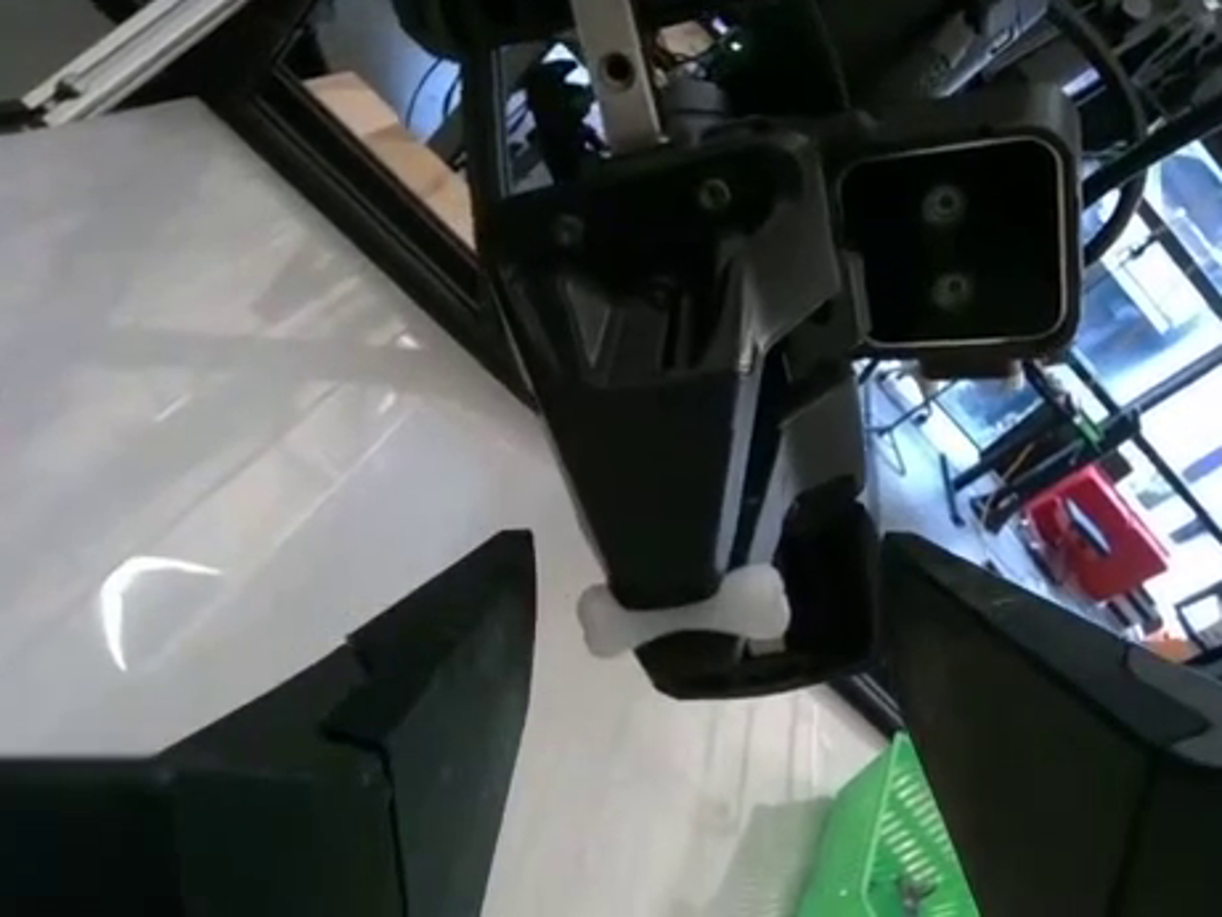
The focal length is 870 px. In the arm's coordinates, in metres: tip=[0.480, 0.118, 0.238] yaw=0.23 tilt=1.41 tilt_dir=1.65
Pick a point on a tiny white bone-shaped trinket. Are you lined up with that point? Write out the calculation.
Tiny white bone-shaped trinket: at (701, 616)
Where the gripper would land if lowered vertically: (730, 580)
Error right in the image ≈ -0.003 m
Error up in the image ≈ -0.008 m
Image right, in the arm's axes = (cos(yaw), sin(yaw)) = (cos(0.23), sin(0.23)) = (0.974, 0.228)
Image up, in the arm's axes = (-sin(yaw), cos(yaw)) = (-0.228, 0.974)
Move = error right × image right + error up × image up = -0.003 × (0.974, 0.228) + (-0.008) × (-0.228, 0.974) = (-0.001, -0.008) m
New position = tip + move = (0.480, 0.118) + (-0.001, -0.008) = (0.479, 0.110) m
Distance to move = √((-0.001)² + (-0.008)²) = 0.008 m
Lined up (within 0.02 m)? 0.008 < 0.02, so yes
